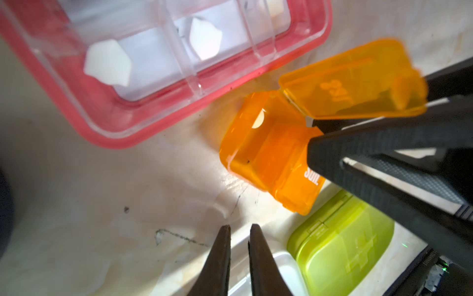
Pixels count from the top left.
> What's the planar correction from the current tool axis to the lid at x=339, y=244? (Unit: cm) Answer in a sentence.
The sideways and vertical offset from the gripper's axis to the lid at x=339, y=244 is 7.1 cm to the right and 2.2 cm down.
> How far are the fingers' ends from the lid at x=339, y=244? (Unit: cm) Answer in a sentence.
Distance from the claw tips to the lid at x=339, y=244 is estimated at 7.5 cm.
